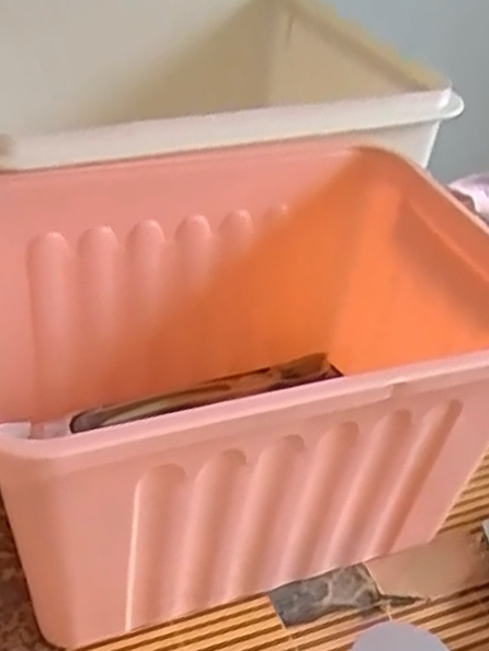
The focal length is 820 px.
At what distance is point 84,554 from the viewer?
0.353 metres

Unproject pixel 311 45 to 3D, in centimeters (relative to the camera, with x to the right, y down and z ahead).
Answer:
(6.0, -24.5, 77.3)

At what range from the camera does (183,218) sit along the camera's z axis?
0.491 metres

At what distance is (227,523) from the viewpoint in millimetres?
389

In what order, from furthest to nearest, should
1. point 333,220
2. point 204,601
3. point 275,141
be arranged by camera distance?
point 333,220 > point 275,141 > point 204,601

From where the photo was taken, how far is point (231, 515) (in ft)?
1.268

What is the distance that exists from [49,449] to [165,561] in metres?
0.127

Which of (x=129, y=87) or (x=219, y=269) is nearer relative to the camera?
(x=219, y=269)

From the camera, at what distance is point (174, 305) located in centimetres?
53.0

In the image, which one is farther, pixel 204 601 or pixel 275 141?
pixel 275 141

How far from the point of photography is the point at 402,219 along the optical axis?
52.0cm

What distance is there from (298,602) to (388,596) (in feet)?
0.173

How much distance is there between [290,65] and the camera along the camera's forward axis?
0.774 m

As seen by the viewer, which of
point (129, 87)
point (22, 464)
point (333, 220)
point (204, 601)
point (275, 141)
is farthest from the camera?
point (129, 87)

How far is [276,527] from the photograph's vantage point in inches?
16.20

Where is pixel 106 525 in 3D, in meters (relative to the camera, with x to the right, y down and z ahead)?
(-0.060, 0.086, 0.343)

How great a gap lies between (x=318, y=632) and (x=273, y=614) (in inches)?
1.06

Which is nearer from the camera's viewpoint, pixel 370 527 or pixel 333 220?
pixel 370 527

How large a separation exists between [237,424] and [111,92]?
423 mm

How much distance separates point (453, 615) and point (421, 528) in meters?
0.055

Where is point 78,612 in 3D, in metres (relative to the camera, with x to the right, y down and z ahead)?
(-0.083, 0.142, 0.389)

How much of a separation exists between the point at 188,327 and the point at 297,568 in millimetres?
180

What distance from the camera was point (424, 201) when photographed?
0.494m
